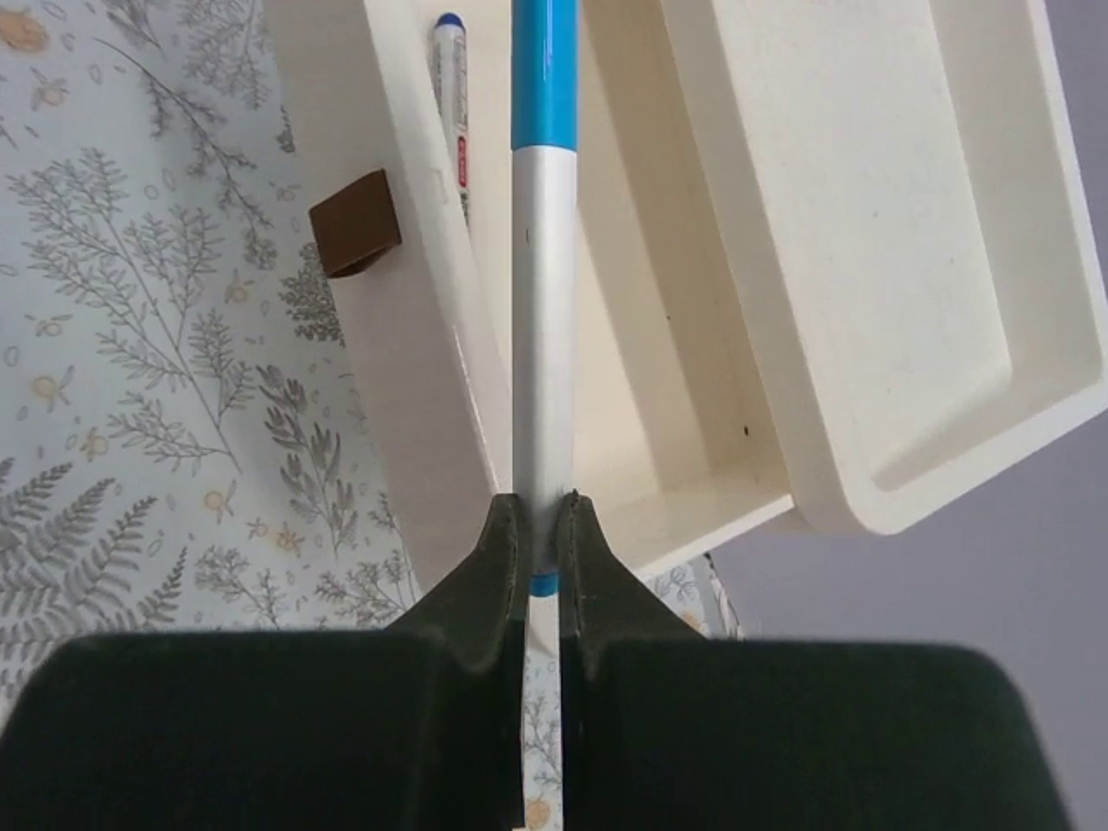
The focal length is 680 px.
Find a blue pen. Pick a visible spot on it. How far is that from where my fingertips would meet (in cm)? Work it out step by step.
Where the fingertips would meet: pixel (548, 510), depth ≈ 14.9 cm
Blue pen: pixel (544, 25), depth ≈ 12.8 cm
Ahead = object depth - fingertip depth = 12.8 - 14.9 = -2.1 cm
Right of the fingertips ≈ -0.1 cm
Down from the fingertips ≈ -9.5 cm
Straight-line distance = sqrt(ahead^2 + right^2 + down^2) = sqrt((-2.1)^2 + (-0.1)^2 + (-9.5)^2) = 9.7 cm
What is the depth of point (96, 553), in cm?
30.9
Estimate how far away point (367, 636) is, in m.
0.034
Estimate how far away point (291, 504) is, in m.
0.361
